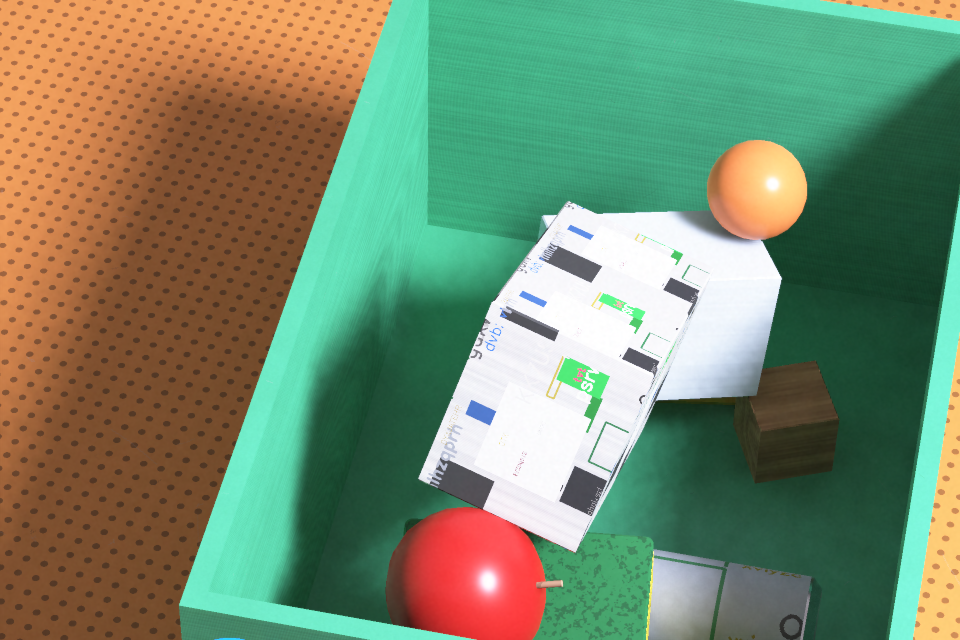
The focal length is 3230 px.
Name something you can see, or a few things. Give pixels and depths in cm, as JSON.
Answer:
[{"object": "cube", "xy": [787, 424], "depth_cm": 139.9}, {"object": "ball", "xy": [756, 189], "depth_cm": 136.2}]

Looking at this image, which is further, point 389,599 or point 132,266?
point 132,266

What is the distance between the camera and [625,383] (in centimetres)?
120.3

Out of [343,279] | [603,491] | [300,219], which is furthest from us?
[300,219]

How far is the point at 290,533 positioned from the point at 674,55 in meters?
0.28

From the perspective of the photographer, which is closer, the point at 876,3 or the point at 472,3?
the point at 472,3

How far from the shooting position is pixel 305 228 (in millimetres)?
1532

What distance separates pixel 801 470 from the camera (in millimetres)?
1423

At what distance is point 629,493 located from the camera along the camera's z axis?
4.651 feet

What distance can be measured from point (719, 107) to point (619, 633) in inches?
11.13

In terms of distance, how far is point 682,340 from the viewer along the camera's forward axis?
133.0 centimetres

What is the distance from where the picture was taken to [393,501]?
141.3 centimetres

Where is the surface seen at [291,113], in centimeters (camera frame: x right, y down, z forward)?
(-9.3, -10.2, 158.6)

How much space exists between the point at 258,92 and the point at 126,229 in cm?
11.3

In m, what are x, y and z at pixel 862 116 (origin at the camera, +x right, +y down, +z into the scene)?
(0.169, -0.090, 1.423)

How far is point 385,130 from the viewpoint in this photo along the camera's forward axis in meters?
1.37

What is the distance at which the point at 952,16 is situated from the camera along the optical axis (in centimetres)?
164.3

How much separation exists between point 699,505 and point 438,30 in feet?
0.79
